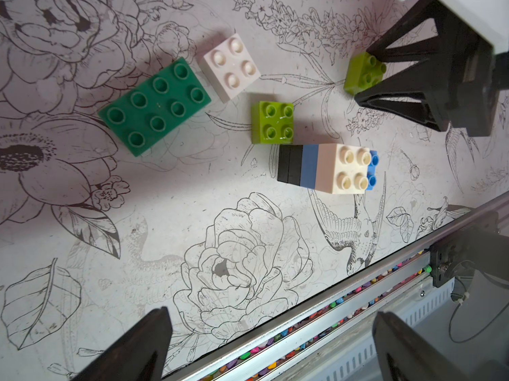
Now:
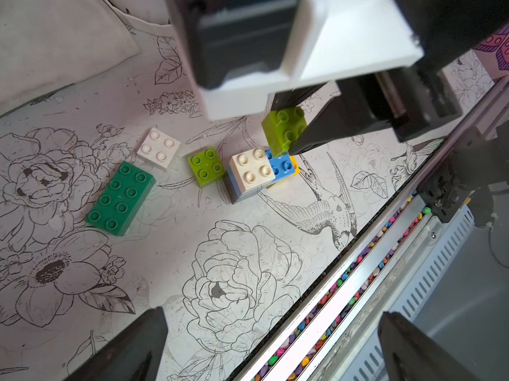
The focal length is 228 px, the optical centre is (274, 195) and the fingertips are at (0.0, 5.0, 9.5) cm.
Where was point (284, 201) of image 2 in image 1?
[325, 203]
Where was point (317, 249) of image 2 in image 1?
[331, 265]
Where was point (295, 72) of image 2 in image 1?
out of view
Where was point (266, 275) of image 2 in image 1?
[276, 271]
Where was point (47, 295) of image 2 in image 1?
[3, 188]
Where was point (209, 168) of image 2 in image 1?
[278, 128]
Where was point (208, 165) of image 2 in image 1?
[279, 124]
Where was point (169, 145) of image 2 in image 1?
[247, 71]
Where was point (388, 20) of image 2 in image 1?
out of view
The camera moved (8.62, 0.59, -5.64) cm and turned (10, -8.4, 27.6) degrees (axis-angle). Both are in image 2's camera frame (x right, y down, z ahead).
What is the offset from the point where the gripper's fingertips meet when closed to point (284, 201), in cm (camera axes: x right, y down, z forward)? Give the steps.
In image 1: (325, 203)
Lens distortion: small
With the camera's turn undone = (325, 203) rotated by (-10, 8.4, -27.6) degrees = (369, 209)
Disparity in x = 369 - 284 = 85 px
Pixels from centre = 369 - 274 = 95 px
Depth = (focal length · move right - pixels from centre · move ahead) / disparity = (228 · 8.62 - 95 · (-5.64)) / 85 = (1965.36 - (-535.8)) / 85 = 2501.16 / 85 = 29.4 cm
Right of the camera = (x - centre x) · depth / focal length = (284 - 274) · 29.4 / 228 = 1.3 cm
Down from the camera = (y - centre y) · depth / focal length = (201 - 195) · 29.4 / 228 = 0.8 cm
From the fingertips = (right, down, depth) - fingertips = (1.3, 0.8, 29.4) - (0.0, 5.0, 9.5) = (1.3, -4.2, 19.9) cm
Is that point where the fingertips would close? no
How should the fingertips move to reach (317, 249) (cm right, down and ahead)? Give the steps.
In image 1: (331, 265)
Lens distortion: small
With the camera's turn undone = (331, 265) rotated by (-10, 8.4, -27.6) degrees = (412, 267)
Disparity in x = 412 - 317 = 95 px
Pixels from centre = 412 - 274 = 138 px
Depth = (focal length · move right - pixels from centre · move ahead) / disparity = (228 · 8.62 - 138 · (-5.64)) / 95 = (1965.36 - (-778.32)) / 95 = 2743.68 / 95 = 28.9 cm
Right of the camera ≈ 5.4 cm
Down from the camera ≈ 6.4 cm
From the fingertips = (right, down, depth) - fingertips = (5.4, 6.4, 28.9) - (0.0, 5.0, 9.5) = (5.4, 1.4, 19.4) cm
Is that point where the fingertips would close? no
